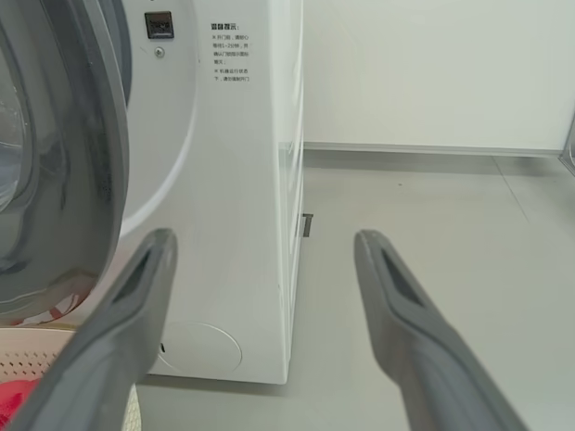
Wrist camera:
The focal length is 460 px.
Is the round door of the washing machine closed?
No
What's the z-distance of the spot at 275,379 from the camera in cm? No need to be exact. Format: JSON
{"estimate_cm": 56}
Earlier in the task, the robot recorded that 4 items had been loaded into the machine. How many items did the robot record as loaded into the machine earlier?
4 items
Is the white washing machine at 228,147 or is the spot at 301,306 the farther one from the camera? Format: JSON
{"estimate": "spot at 301,306"}
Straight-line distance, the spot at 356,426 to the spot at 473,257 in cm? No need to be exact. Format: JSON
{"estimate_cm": 41}
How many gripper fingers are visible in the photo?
Two fingers
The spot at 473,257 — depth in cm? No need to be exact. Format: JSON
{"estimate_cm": 84}
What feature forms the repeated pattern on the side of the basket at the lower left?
Holes
